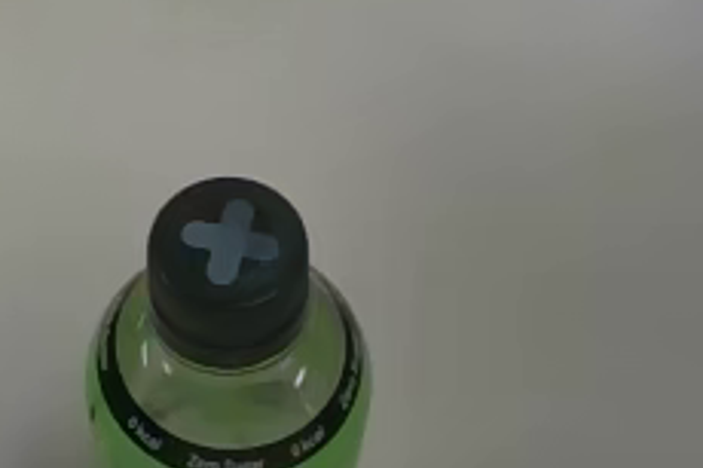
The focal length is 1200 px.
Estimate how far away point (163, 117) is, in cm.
49.4
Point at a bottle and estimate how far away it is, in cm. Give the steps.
Location: (230, 414)
Endpoints: (100, 449), (367, 395)
Size in pixels = √((367 − 100)² + (449 − 395)²) = 272 px
Real size ≈ 5.8 cm
Distance from the camera = focal length × real size ÷ size in pixels = 1200 × 5.8 ÷ 272 = 25.6 cm
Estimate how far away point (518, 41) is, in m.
0.52
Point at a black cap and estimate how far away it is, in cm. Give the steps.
Location: (215, 270)
Endpoints: (227, 178), (227, 365)
Size in pixels = 365 − 178 = 187 px
Real size ≈ 3.5 cm
Distance from the camera = focal length × real size ÷ size in pixels = 1200 × 3.5 ÷ 187 = 22.5 cm
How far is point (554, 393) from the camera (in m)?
0.43
